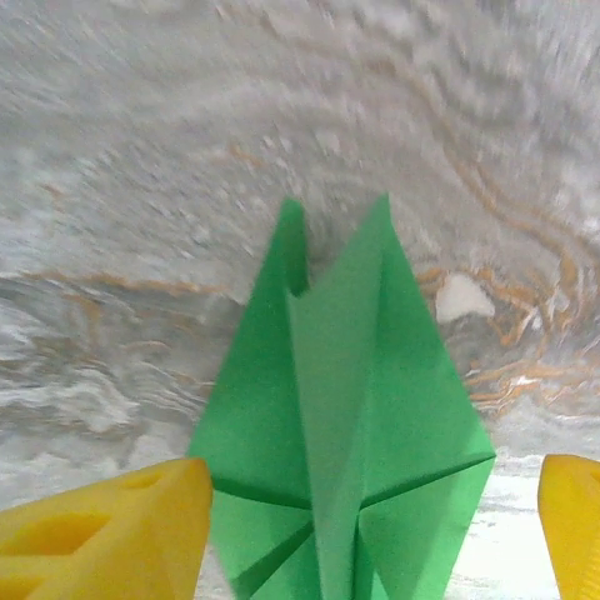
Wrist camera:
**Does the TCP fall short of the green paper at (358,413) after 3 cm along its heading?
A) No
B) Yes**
B

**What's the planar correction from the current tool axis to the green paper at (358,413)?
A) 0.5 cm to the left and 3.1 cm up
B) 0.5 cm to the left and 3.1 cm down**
B

